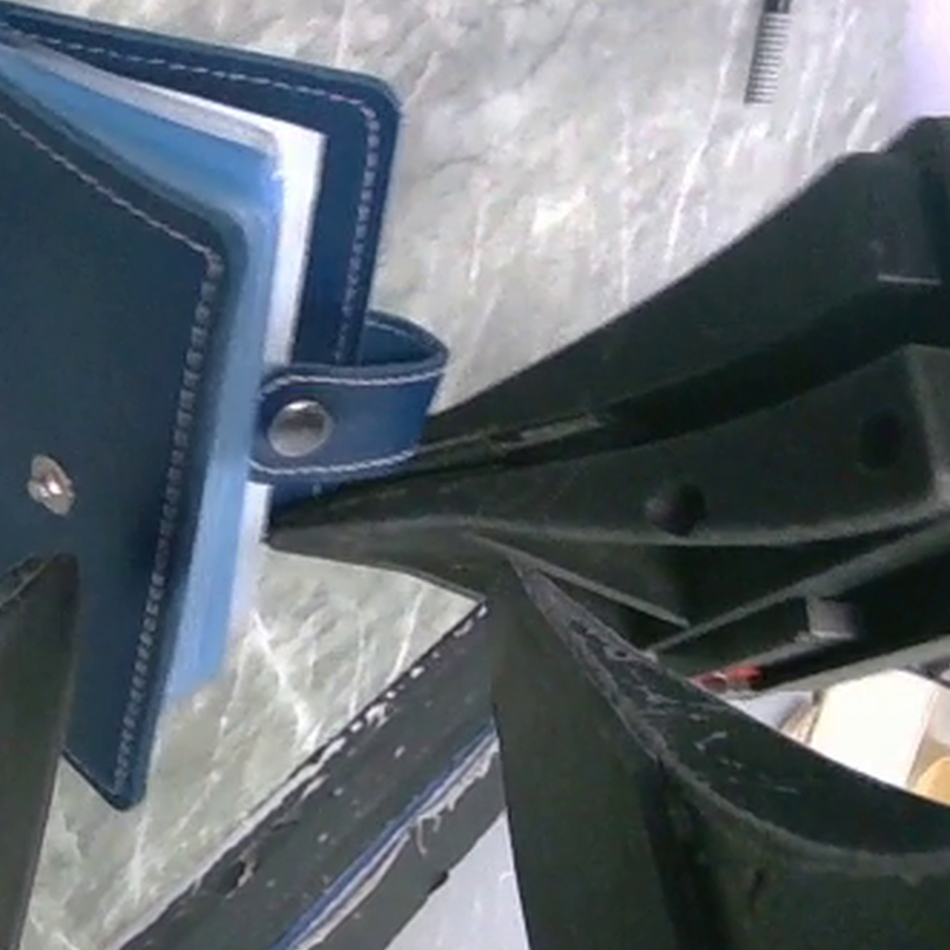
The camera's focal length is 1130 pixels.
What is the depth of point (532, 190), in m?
0.351
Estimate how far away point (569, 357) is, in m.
0.191
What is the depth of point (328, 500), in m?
0.208
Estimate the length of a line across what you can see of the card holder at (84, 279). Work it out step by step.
Physical size ≈ 9.5 cm
Edges: (155, 35), (164, 706)
Size in pixels = √((164 - 155)² + (706 - 35)²) = 671 px
